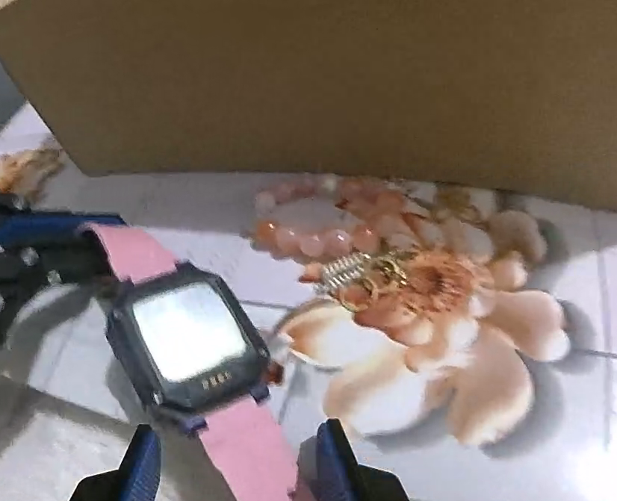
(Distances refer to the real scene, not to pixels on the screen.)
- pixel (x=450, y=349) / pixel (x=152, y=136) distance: 153 mm
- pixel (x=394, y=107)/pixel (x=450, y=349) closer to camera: pixel (x=450, y=349)
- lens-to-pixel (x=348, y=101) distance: 159 mm
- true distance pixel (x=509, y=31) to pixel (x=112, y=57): 143 mm
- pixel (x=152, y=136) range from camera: 197 mm
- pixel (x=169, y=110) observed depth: 182 mm
